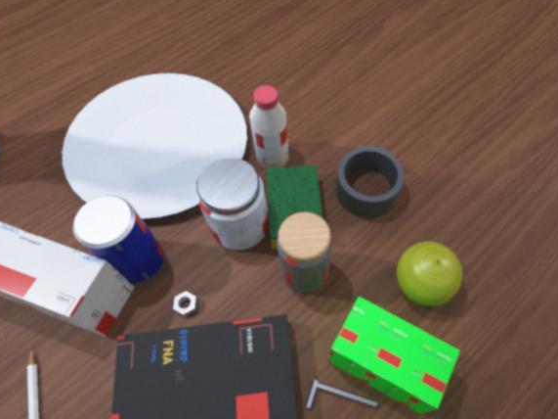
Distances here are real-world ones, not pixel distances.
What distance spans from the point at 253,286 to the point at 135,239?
16.1cm

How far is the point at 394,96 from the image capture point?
732 millimetres

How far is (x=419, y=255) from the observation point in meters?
0.517

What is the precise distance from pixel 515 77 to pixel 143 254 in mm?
680

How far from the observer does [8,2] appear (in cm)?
88.2

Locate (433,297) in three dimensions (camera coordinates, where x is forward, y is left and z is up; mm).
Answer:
(507, -186, -105)

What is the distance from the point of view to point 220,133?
0.699 metres

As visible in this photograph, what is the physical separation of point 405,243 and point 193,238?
29.8cm

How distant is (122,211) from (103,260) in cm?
6.0

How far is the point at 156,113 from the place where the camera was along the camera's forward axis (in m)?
0.731

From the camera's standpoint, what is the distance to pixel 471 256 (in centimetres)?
58.6

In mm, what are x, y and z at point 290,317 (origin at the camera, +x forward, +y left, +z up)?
(561, -16, -139)

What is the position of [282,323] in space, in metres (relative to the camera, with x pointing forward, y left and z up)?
(0.523, -0.005, -0.137)

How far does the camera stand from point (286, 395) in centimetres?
48.4

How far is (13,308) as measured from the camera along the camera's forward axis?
1.940 feet

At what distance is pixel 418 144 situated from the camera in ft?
2.236
